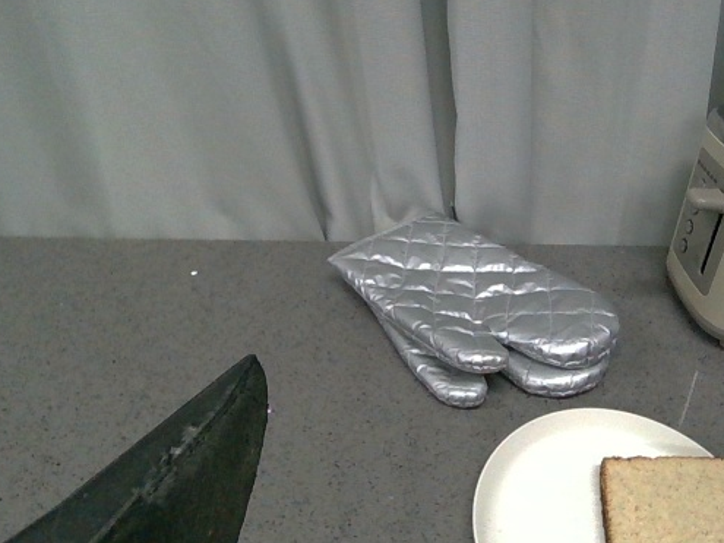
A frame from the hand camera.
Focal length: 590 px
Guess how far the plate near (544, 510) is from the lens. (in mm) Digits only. 400
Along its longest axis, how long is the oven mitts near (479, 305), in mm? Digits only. 281
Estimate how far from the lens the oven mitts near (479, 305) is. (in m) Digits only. 0.545
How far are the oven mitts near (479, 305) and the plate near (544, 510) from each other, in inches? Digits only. 7.8
